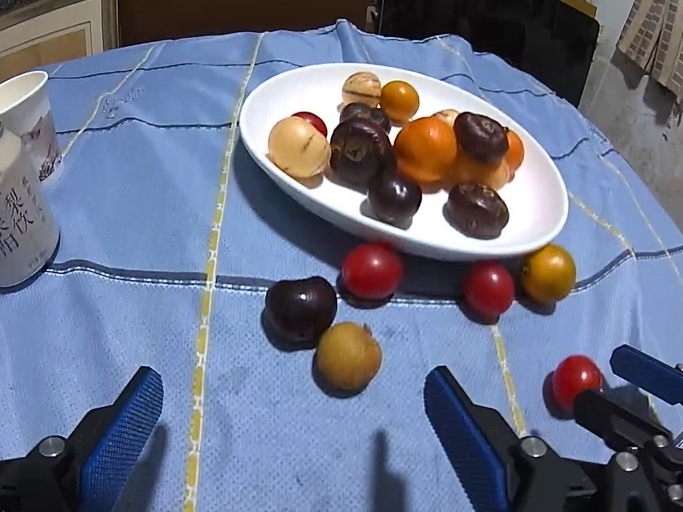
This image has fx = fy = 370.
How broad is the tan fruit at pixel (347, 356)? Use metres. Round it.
0.03 metres
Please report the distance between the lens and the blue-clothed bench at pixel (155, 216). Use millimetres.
221 millimetres
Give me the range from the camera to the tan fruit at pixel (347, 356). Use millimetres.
147 millimetres
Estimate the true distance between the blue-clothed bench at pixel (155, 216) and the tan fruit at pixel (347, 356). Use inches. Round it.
6 inches
